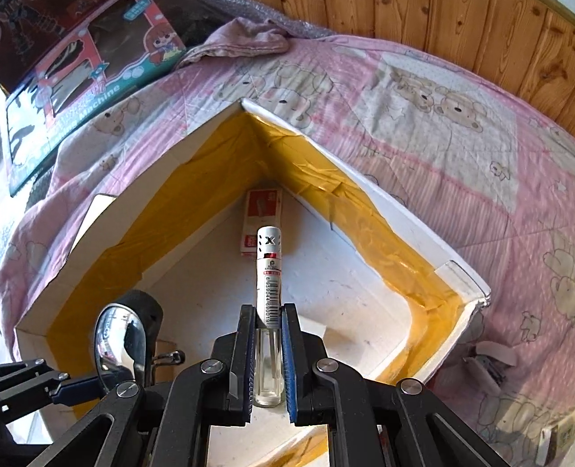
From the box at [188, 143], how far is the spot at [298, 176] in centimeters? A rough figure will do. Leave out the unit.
9

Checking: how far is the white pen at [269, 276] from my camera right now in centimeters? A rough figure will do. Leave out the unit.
12

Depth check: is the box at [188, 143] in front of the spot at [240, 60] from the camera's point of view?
Yes.

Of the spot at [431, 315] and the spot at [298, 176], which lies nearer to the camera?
spot at [431, 315]

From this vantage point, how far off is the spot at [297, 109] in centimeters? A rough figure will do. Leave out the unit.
35

